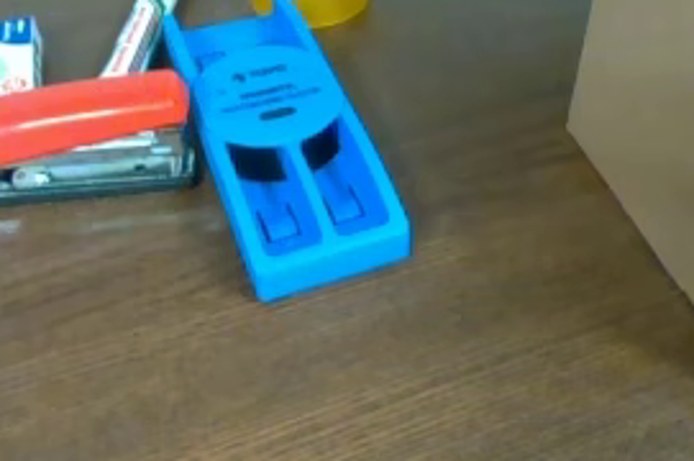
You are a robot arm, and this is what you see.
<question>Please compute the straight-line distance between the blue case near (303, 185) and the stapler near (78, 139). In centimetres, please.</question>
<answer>7.5</answer>
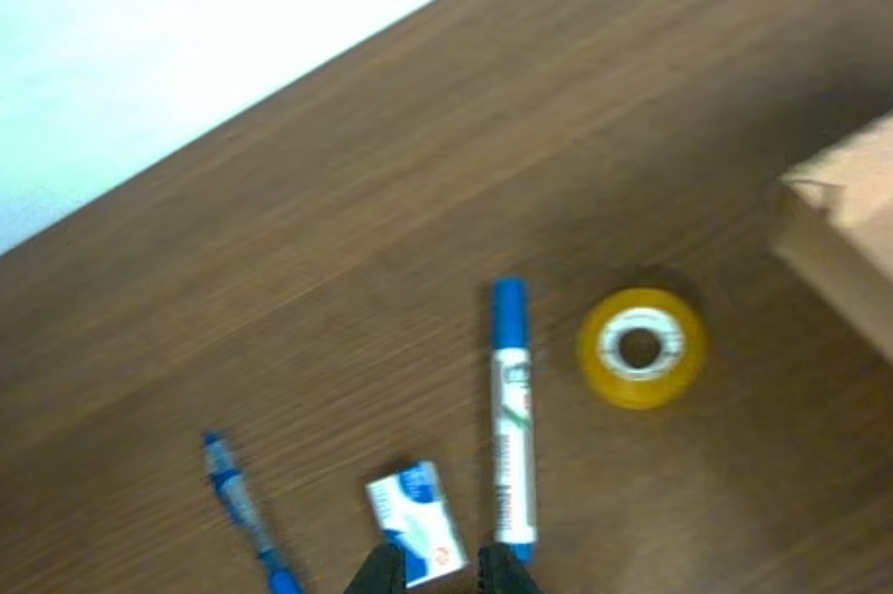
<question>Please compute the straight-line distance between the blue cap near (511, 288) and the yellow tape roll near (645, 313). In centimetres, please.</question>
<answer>6.8</answer>
